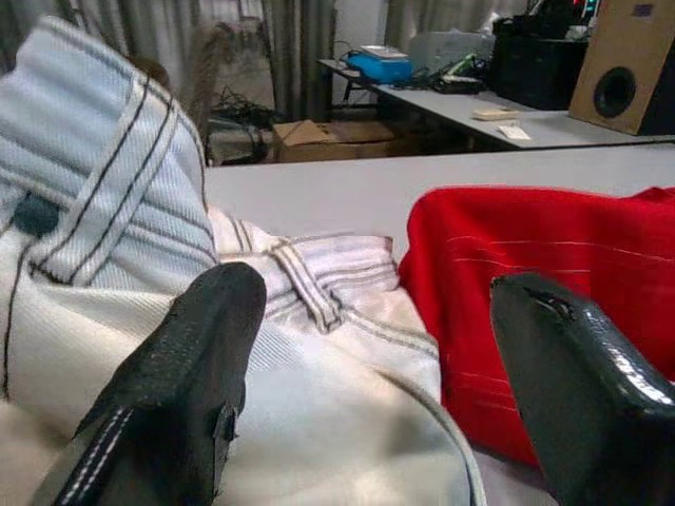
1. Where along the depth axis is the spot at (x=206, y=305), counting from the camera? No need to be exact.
8 cm.
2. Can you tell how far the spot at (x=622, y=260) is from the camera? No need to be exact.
22 cm.
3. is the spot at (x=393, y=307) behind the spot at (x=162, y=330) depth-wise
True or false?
True.
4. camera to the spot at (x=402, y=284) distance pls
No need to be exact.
27 cm.
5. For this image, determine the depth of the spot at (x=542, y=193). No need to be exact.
24 cm.
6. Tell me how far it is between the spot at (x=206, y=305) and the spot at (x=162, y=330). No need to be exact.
1 cm.
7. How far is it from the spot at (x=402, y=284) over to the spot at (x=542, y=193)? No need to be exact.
10 cm.
